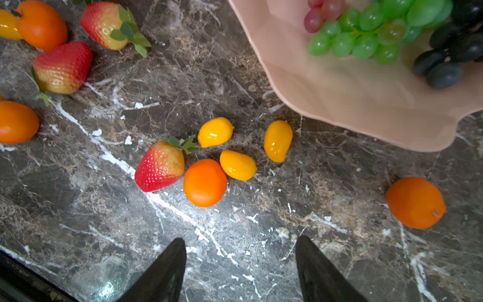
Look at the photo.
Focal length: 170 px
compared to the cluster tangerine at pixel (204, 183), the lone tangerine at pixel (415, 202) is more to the right in this shot.
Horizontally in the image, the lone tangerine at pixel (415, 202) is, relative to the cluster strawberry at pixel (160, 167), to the right.
